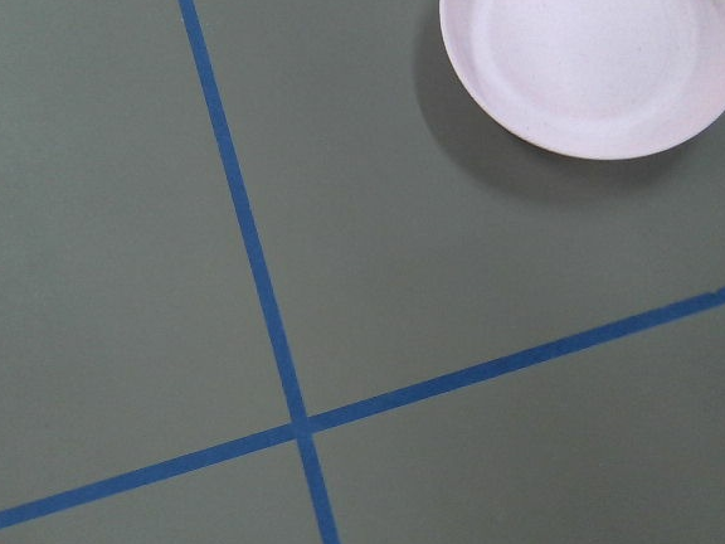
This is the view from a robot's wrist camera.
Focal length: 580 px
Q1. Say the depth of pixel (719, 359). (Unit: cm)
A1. Roughly 36.6 cm from the viewpoint.

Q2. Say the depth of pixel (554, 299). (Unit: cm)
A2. Roughly 37.2 cm from the viewpoint.

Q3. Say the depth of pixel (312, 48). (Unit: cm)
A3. Roughly 39.8 cm from the viewpoint.

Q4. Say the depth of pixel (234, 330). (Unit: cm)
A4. Roughly 37.0 cm from the viewpoint.

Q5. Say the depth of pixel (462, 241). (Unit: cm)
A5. Roughly 37.8 cm from the viewpoint.

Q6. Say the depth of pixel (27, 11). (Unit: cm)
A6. Roughly 40.4 cm from the viewpoint.

